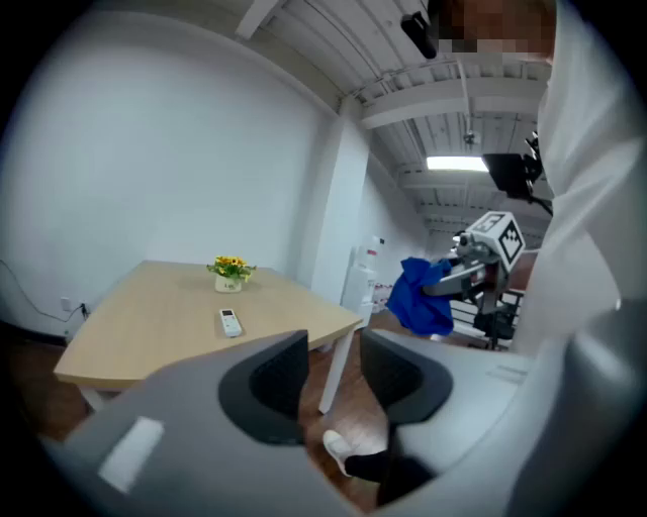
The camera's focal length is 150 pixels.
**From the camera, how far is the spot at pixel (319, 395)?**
about 2.5 ft

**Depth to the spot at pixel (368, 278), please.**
about 5.3 ft

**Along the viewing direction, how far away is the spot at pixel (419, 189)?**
about 9.0 ft

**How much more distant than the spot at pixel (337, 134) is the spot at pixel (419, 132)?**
about 0.6 ft

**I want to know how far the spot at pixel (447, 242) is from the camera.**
about 11.6 ft

